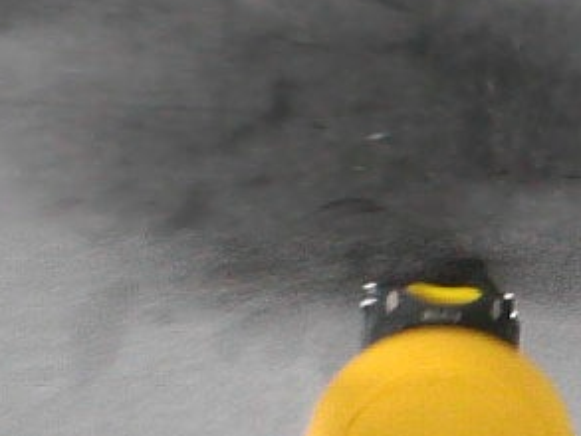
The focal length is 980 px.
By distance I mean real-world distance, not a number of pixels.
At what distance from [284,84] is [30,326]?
7.5cm

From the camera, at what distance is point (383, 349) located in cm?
13.4

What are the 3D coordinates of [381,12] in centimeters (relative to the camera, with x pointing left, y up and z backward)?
(-1.9, 4.2, -20.4)

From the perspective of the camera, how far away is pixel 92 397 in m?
0.215

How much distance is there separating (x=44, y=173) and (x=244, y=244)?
1.75 inches

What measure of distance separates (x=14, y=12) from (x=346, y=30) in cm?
6.8

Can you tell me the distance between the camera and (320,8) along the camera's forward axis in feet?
0.675

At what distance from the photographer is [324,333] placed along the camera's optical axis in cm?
20.8

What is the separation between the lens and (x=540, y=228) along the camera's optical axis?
0.202m

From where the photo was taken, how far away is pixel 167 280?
21.2 centimetres

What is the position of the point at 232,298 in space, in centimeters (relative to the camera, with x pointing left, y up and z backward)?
(1.2, -1.7, -21.0)

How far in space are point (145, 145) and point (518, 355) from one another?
0.105 m

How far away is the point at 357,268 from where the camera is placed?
0.206 metres

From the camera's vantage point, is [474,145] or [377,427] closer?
[377,427]

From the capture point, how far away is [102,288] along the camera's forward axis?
8.40 inches

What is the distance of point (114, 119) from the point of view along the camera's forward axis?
0.694ft

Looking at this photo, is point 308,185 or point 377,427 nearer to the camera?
point 377,427

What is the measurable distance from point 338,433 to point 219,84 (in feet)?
0.320

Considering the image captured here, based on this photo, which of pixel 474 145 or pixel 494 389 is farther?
pixel 474 145

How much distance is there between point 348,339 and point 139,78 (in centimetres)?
7.0

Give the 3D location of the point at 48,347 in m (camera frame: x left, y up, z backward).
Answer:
(0.051, -0.028, -0.215)
